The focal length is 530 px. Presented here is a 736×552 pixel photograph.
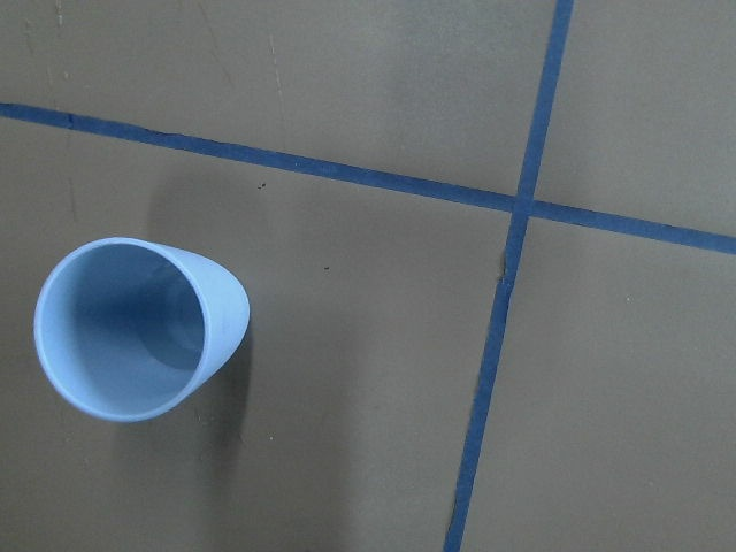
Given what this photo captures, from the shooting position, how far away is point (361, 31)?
0.322m

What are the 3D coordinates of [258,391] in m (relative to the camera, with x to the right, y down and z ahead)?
(-0.069, 0.073, 0.329)

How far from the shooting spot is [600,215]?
31.6cm

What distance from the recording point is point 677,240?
31.4 cm

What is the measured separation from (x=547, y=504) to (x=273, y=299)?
20.7cm

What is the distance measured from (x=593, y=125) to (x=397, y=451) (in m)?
0.228

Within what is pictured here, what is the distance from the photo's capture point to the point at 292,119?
0.325 metres

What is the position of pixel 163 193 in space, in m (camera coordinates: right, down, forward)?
(-0.128, -0.050, 0.331)

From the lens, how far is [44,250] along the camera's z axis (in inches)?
13.23

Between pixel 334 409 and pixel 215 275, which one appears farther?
pixel 334 409

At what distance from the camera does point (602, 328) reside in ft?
1.039

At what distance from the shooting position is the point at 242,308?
29.6 cm

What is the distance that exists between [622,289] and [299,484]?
0.228m

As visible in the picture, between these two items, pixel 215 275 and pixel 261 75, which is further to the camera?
pixel 261 75

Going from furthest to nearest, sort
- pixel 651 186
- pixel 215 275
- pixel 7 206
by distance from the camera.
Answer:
pixel 7 206, pixel 651 186, pixel 215 275

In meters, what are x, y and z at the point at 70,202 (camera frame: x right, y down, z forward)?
(-0.188, -0.045, 0.334)

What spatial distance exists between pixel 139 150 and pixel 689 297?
0.345 m

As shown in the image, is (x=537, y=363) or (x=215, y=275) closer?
(x=215, y=275)

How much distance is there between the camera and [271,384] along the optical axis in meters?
0.328

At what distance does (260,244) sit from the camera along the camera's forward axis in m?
0.327

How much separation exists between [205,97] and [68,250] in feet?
0.424

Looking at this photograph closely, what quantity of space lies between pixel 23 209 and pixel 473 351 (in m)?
0.295

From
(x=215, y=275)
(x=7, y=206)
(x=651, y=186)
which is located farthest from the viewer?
(x=7, y=206)
